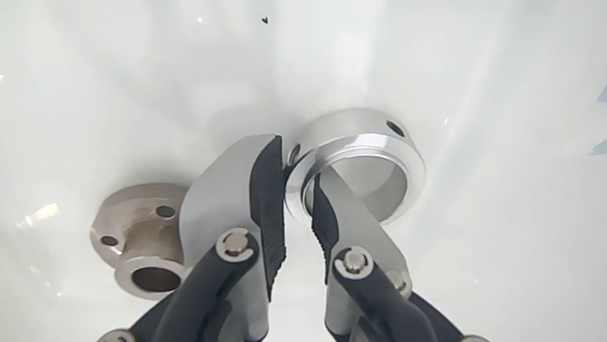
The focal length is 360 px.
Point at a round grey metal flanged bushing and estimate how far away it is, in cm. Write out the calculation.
Position in the image: (135, 231)
Edge pixels: (138, 185), (138, 296)
Size in the image = 296 − 185 = 111 px
Actual size ≈ 4.4 cm
Distance = focal length × actual size / size in the image = 360 × 4.4 / 111 = 14.3 cm
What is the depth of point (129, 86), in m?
0.11
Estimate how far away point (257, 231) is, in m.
0.09
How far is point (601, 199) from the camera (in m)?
0.16
